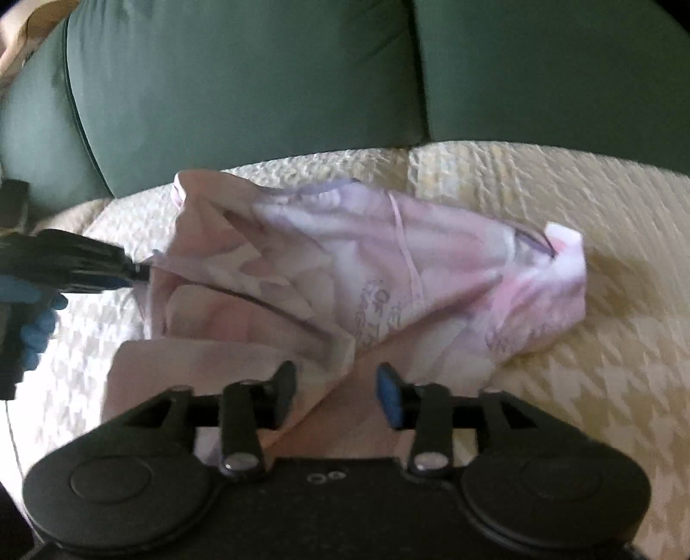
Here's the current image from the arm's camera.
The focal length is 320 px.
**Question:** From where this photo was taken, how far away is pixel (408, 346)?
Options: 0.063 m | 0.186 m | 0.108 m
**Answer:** 0.186 m

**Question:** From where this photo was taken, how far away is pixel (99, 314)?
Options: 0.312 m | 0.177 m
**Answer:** 0.312 m

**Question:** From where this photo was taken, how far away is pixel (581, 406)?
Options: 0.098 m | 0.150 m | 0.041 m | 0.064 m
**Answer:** 0.150 m

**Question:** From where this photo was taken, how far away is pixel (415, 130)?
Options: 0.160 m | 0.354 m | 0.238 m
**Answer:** 0.354 m

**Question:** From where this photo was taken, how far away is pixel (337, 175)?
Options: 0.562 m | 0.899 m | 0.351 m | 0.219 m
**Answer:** 0.351 m

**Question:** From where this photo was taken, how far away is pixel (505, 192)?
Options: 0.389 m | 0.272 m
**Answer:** 0.272 m

